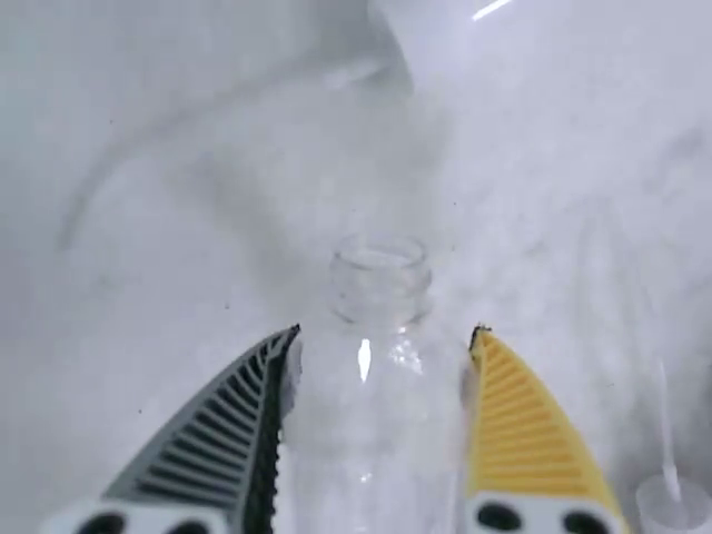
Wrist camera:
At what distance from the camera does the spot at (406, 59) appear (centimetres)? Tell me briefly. Relative to the camera, the spot at (406, 59) sits at a depth of 13.7 cm.
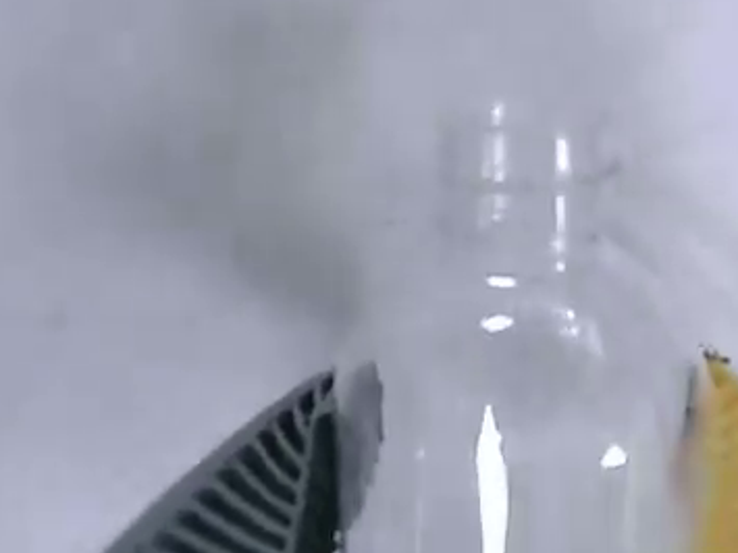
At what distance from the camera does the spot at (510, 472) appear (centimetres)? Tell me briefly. Relative to the camera, the spot at (510, 472) sits at a depth of 14.5 cm.
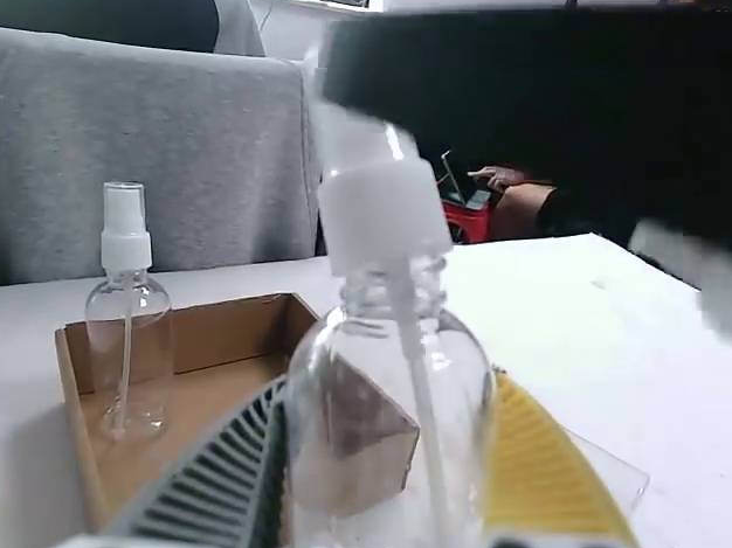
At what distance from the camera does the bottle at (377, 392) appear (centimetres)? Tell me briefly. Relative to the camera, the bottle at (377, 392) sits at a depth of 9.7 cm.
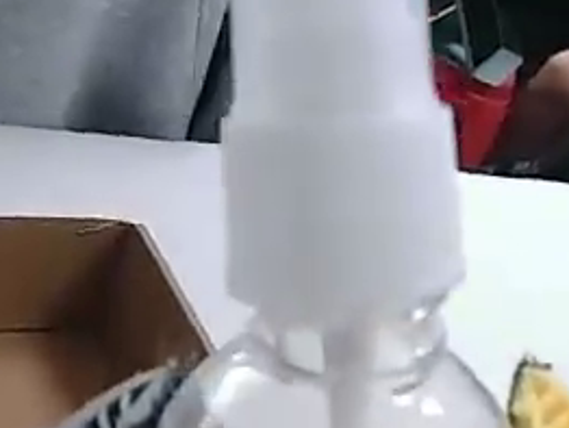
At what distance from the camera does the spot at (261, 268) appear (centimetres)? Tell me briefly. Relative to the camera, the spot at (261, 268) sits at a depth of 9.7 cm.
